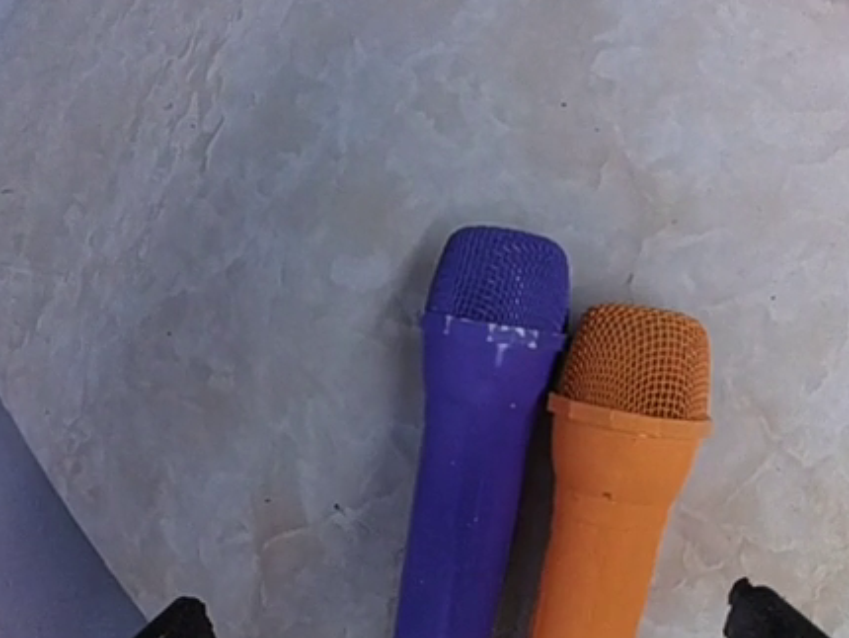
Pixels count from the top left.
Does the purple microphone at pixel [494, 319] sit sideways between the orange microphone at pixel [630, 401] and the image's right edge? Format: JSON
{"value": "no"}
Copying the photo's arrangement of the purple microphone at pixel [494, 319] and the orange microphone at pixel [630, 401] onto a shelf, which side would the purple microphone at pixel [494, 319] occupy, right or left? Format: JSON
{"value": "left"}
